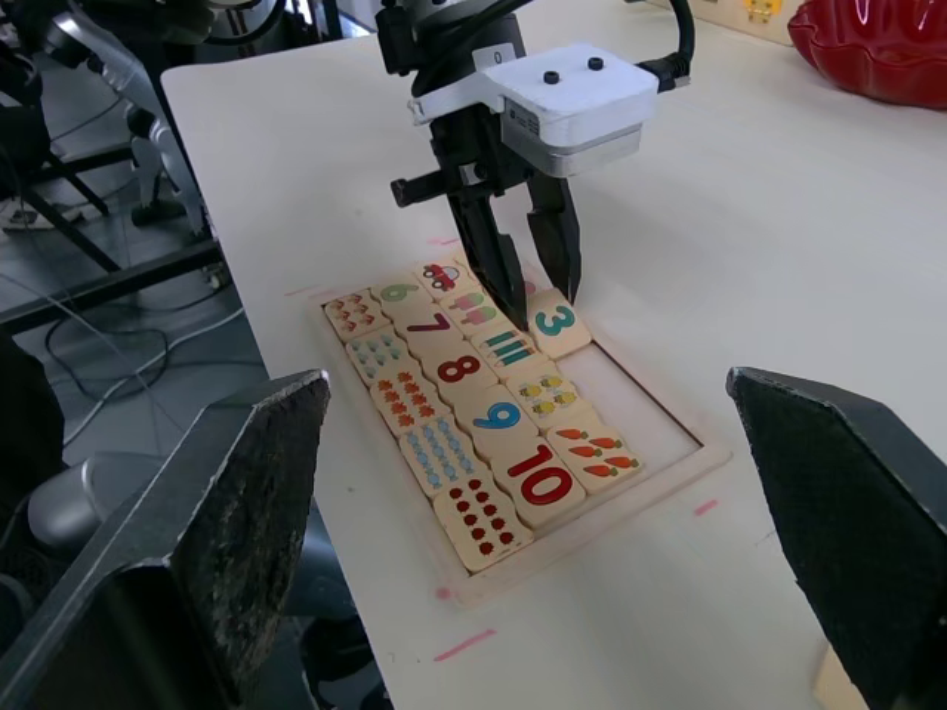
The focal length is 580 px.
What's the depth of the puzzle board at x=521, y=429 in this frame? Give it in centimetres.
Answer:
approx. 25.5 cm
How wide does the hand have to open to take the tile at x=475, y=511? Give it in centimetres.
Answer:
approx. 2.8 cm
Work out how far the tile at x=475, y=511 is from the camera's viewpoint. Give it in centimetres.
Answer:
approx. 22.8 cm
